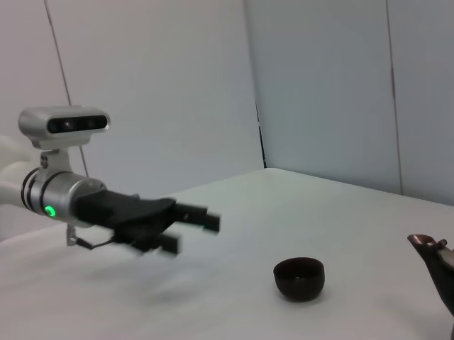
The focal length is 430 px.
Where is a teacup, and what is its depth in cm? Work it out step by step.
Position in the image: (299, 277)
Endpoints: (274, 279), (324, 279)
Size in pixels = 324 - 274 = 50 px
Actual size ~ 4.9 cm
Depth = focal length * actual size / size in pixels = 430 * 4.9 / 50 = 42.1 cm
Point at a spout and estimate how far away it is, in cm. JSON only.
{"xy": [429, 248], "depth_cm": 29.2}
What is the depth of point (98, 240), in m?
0.71
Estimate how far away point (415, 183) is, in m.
0.68
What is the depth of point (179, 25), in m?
0.89
